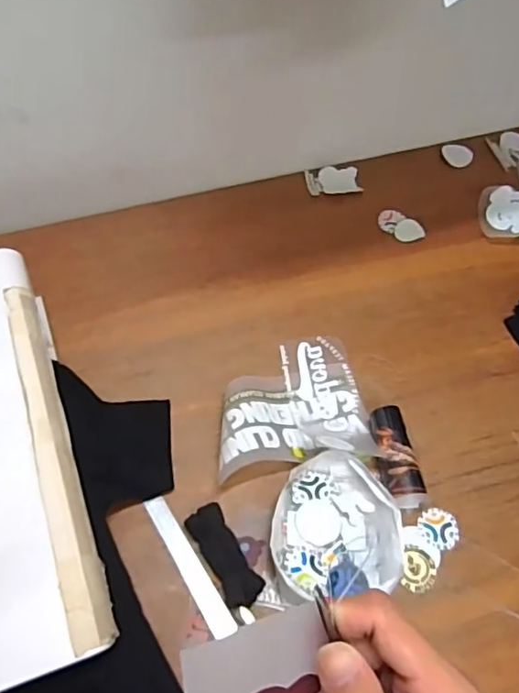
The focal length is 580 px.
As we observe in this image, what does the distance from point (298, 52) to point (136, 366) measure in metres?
0.607

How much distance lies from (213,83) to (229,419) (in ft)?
1.916

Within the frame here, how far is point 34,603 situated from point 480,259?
885 millimetres

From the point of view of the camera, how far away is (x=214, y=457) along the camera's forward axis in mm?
813

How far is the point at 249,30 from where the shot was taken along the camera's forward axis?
0.958 metres

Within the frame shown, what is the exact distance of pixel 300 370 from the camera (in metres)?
0.904

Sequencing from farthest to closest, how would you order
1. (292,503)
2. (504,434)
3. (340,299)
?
(340,299) → (504,434) → (292,503)

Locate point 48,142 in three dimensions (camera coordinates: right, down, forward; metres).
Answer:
(-0.337, -0.325, 0.917)

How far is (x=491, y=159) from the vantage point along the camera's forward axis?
3.934 ft

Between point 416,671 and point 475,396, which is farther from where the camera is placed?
point 475,396

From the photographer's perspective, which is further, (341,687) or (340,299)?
(340,299)

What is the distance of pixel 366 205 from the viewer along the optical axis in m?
1.111

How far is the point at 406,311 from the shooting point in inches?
38.31

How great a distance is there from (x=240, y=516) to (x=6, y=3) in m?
0.763

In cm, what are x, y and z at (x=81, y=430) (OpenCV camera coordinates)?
(-24.6, 11.5, 78.9)

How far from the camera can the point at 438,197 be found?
3.718 feet

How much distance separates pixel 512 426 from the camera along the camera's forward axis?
2.903 feet

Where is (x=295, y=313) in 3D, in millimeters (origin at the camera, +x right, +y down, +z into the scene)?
(58, -55, 957)

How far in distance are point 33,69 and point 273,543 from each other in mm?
752

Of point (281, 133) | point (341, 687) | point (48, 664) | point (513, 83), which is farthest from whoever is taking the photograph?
point (513, 83)

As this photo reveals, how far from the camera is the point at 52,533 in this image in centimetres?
57.3

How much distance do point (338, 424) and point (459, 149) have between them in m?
0.670

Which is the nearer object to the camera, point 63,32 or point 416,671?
point 416,671
